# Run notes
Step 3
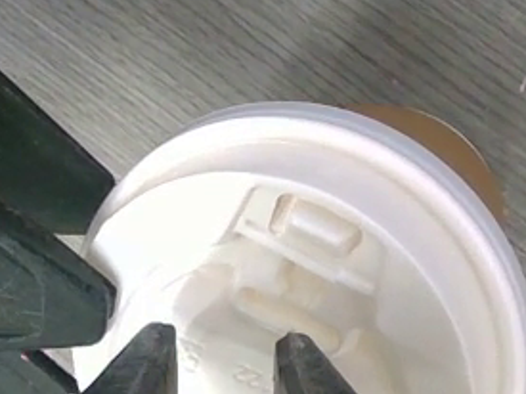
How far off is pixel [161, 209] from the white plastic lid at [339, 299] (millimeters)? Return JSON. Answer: {"estimate_mm": 33}
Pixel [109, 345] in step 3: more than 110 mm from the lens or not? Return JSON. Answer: {"estimate": true}
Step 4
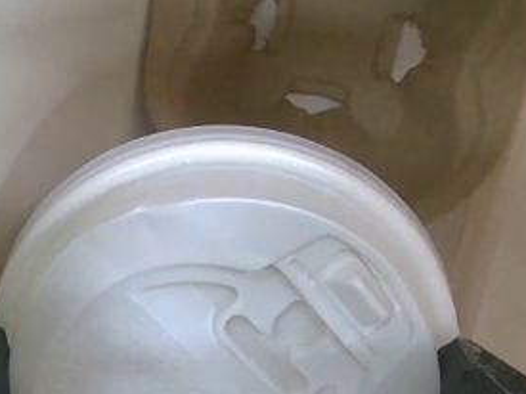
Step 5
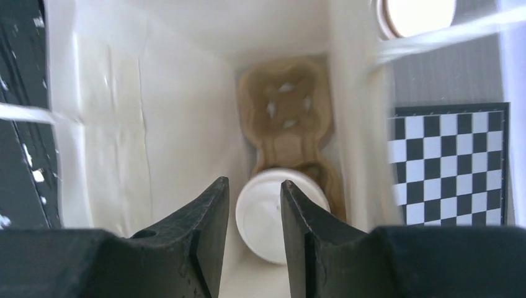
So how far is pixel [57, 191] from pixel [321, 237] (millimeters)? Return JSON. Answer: {"estimate_mm": 366}
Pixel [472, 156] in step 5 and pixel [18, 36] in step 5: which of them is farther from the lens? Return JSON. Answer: {"estimate": "pixel [472, 156] in step 5"}
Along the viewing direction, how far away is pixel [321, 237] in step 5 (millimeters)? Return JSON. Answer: {"estimate_mm": 70}
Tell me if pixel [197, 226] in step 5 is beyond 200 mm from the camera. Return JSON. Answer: {"estimate": false}
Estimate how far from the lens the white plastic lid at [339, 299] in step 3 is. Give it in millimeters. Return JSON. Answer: {"estimate_mm": 135}
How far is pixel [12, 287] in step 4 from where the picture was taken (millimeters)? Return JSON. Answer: {"estimate_mm": 137}
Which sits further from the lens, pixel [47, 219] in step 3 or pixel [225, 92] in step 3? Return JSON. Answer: {"estimate": "pixel [225, 92] in step 3"}
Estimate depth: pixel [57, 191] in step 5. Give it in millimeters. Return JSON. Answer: {"estimate_mm": 324}
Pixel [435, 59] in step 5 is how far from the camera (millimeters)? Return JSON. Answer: {"estimate_mm": 454}
